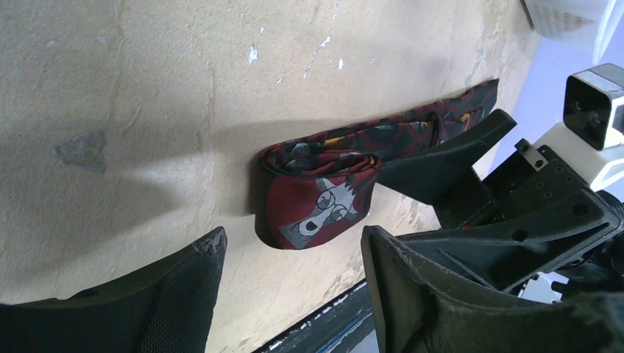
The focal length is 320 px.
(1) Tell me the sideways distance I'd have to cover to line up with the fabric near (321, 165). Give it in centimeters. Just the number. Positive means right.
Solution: 1.1
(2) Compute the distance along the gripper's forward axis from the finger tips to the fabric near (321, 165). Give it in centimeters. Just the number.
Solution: 5.0
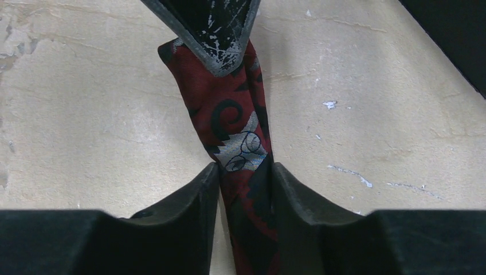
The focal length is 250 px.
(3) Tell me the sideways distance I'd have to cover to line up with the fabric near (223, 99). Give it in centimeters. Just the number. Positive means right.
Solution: -0.9
